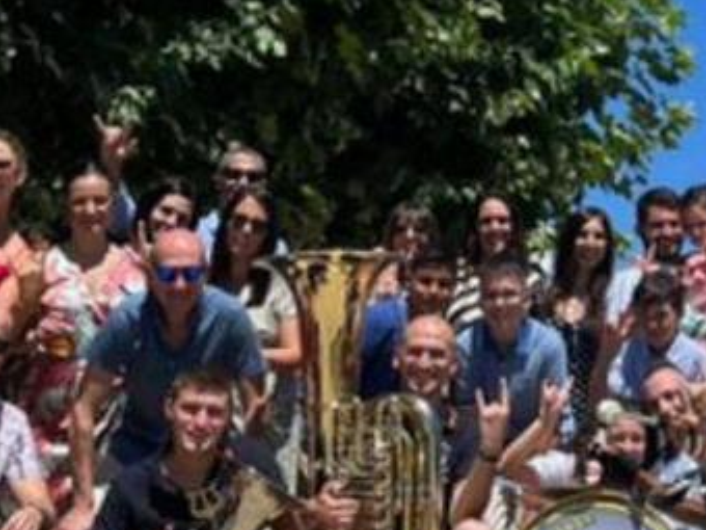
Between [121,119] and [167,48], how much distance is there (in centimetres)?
69

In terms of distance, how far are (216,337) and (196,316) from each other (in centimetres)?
10

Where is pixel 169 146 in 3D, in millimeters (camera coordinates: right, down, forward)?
(-1099, -728, 12289)

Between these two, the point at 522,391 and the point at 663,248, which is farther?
the point at 663,248

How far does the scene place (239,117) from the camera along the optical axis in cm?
1278

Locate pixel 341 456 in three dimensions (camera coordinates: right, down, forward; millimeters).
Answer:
(-31, 617, 6334)

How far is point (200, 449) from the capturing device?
628 centimetres

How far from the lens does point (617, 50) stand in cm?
1660

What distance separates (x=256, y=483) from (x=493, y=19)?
8.93 m

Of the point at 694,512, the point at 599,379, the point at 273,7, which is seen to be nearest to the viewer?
the point at 694,512

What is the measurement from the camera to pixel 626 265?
799 centimetres

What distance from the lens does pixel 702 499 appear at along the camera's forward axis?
613 centimetres

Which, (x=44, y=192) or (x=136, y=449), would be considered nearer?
(x=136, y=449)

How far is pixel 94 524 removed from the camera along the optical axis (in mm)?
6455

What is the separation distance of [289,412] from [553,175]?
30.1 ft

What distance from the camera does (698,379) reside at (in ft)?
23.7

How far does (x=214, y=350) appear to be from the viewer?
6.53 meters

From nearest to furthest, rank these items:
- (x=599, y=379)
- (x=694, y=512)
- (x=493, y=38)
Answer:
(x=694, y=512) < (x=599, y=379) < (x=493, y=38)

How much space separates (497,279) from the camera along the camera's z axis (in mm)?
6934

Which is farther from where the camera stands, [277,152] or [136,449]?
[277,152]

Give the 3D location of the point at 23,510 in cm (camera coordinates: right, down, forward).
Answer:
(-103, 78, 647)

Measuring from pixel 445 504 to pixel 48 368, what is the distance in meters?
1.84

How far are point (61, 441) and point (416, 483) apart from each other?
179 cm
